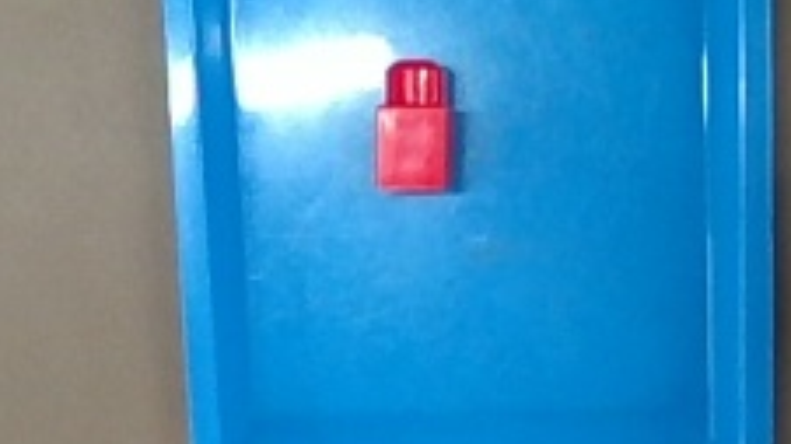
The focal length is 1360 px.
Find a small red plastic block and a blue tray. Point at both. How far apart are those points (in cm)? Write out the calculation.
Small red plastic block: at (414, 120), depth: about 59.1 cm
Blue tray: at (530, 344), depth: about 63.6 cm
Difference in the image plane: about 11.0 cm
Depth difference = 63.6 - 59.1 = 4.5 cm
Distance = sqrt(difference in the image plane^2 + depth difference^2) = sqrt(11.0^2 + 4.5^2) = 11.9 cm
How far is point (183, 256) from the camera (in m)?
0.618
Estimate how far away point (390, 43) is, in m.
0.618
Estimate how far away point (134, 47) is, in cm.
62.7
